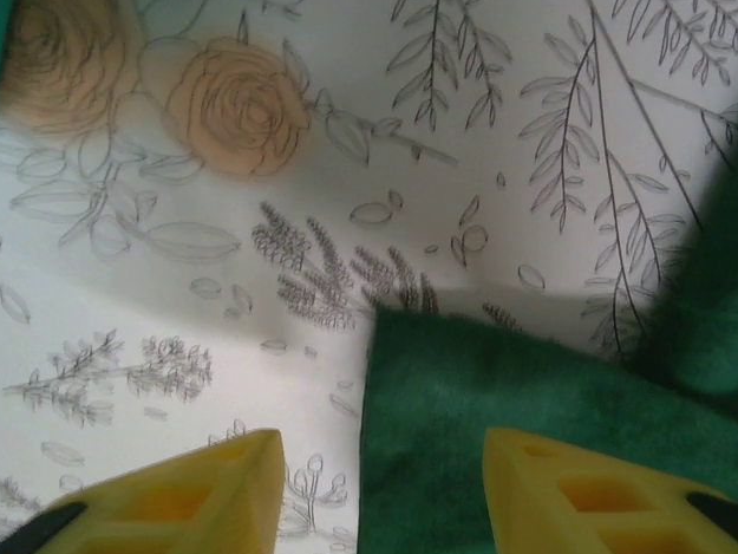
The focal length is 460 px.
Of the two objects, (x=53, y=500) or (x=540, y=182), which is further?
(x=53, y=500)

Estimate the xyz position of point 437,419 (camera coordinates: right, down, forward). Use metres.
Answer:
(0.016, 0.033, 0.106)

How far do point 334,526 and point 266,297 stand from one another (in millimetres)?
75

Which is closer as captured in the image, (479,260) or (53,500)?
(479,260)

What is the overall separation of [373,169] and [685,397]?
3.31 inches

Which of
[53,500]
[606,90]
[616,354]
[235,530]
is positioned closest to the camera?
[235,530]

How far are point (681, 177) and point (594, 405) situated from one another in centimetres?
5.3

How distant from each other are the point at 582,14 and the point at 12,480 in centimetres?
18.4

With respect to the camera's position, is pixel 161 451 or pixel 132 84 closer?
pixel 132 84

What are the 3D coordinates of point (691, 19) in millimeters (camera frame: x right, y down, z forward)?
(61, -49, 86)

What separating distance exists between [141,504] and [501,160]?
90mm

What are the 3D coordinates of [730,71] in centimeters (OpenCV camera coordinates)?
(7.1, -4.1, 8.9)

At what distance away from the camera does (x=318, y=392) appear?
118mm

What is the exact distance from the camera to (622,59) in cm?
8.9

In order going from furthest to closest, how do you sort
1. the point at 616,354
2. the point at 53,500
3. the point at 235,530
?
1. the point at 53,500
2. the point at 616,354
3. the point at 235,530

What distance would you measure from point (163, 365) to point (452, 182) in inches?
3.30

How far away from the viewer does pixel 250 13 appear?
88mm

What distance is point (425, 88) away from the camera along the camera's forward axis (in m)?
0.092

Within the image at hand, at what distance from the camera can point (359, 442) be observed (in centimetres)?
12.4

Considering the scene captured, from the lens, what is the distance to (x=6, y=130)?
0.097 m

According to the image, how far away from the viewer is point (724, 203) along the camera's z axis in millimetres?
98

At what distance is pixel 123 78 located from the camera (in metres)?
0.093

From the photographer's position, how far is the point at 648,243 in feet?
0.335
